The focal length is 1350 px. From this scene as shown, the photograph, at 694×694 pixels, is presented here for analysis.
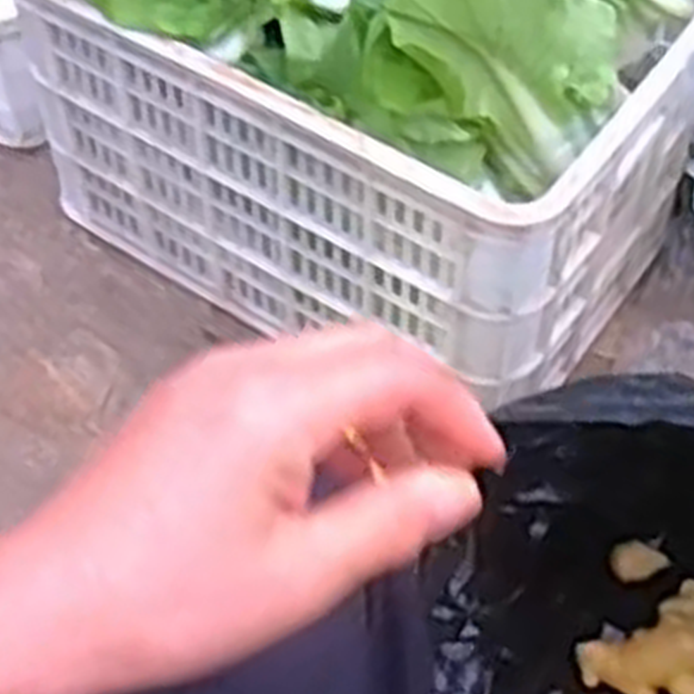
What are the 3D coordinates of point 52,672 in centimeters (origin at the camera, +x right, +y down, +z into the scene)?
(-7.0, 7.7, 32.9)

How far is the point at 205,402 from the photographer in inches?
13.55

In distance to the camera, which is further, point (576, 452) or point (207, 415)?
point (576, 452)

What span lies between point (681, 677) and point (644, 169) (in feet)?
1.259

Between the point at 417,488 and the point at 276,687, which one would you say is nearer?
the point at 417,488

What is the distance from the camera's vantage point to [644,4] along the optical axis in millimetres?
1050

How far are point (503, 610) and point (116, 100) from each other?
0.505m

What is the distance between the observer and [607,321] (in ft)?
3.913

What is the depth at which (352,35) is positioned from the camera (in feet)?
3.106

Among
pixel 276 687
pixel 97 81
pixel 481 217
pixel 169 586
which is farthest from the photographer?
pixel 97 81

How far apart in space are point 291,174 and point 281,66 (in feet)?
0.309

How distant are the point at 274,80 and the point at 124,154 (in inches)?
9.31

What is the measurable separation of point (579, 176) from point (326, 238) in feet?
0.718

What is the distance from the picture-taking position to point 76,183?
1245 mm

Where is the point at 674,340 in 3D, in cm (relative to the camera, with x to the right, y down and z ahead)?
(28.0, -0.6, 115.3)

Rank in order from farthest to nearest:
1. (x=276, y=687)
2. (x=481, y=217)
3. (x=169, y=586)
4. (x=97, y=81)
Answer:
1. (x=97, y=81)
2. (x=481, y=217)
3. (x=276, y=687)
4. (x=169, y=586)

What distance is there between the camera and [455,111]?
94.9cm

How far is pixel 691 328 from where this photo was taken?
1148mm

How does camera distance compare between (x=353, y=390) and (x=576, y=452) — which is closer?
(x=353, y=390)

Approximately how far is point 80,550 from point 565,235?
0.688 metres

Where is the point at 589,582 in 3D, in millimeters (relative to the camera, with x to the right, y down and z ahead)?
(182, 176, 1026)

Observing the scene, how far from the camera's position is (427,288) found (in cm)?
100.6

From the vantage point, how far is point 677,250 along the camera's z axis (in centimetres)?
123.0
